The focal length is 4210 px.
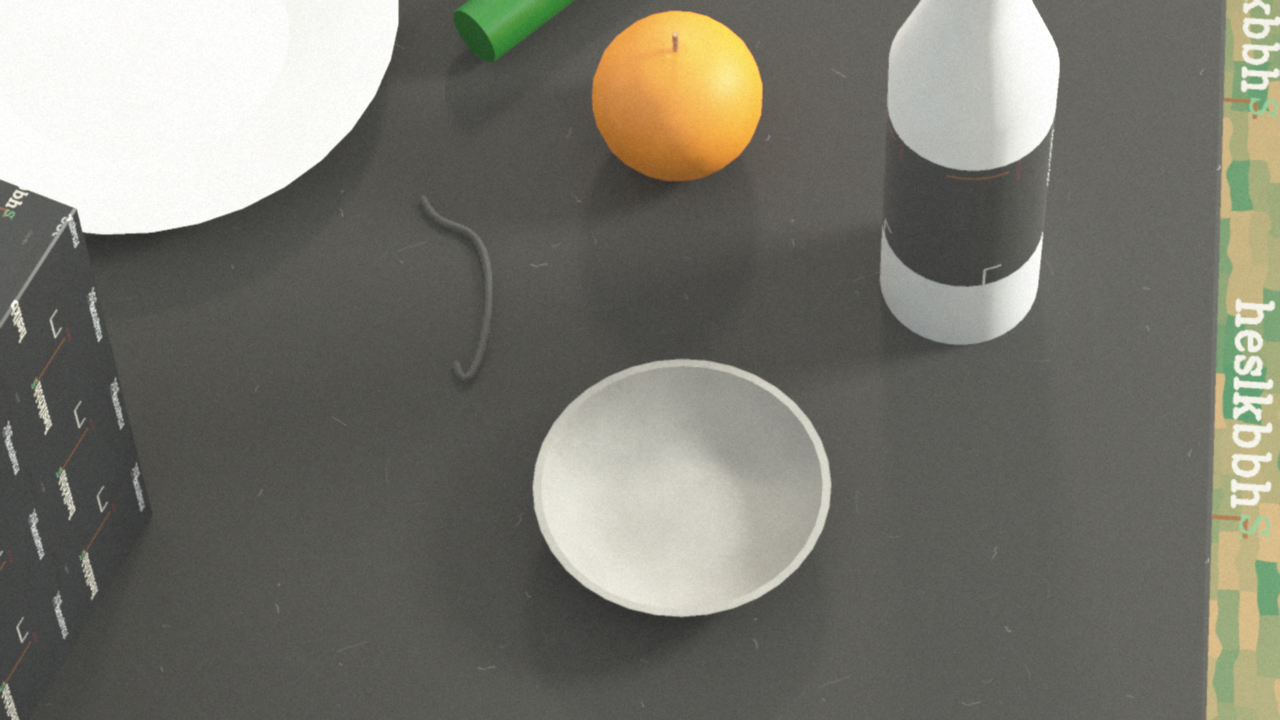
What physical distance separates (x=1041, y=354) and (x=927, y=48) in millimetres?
171

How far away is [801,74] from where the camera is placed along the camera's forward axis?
5.435 feet

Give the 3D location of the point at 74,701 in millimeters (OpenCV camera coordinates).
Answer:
(-204, 123, 1517)

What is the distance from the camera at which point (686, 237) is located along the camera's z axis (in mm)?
1617

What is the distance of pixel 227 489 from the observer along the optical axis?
156.2 centimetres

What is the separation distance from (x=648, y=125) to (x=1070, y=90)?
17.7cm

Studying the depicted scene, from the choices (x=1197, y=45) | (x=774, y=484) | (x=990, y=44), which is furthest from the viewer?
(x=1197, y=45)

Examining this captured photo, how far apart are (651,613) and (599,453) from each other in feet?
0.261

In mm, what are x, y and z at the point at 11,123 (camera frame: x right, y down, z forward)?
(-246, -92, 1646)

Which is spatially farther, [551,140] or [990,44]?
[551,140]

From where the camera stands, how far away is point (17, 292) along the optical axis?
1.368 metres

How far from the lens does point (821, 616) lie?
1527mm

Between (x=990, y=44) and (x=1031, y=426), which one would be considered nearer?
(x=990, y=44)

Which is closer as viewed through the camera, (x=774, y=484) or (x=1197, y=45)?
(x=774, y=484)

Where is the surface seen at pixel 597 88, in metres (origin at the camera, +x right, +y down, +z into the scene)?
(-0.016, -0.103, 1.604)

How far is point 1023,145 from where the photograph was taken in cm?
148.7

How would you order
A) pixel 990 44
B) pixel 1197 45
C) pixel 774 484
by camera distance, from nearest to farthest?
pixel 990 44
pixel 774 484
pixel 1197 45

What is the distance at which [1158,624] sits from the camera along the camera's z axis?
1522 mm

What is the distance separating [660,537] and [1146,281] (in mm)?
216

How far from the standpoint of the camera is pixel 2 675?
1.472 metres

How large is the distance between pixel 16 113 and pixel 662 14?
0.259 m

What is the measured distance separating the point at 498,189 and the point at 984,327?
19.8 cm

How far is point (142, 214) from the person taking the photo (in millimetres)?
1609
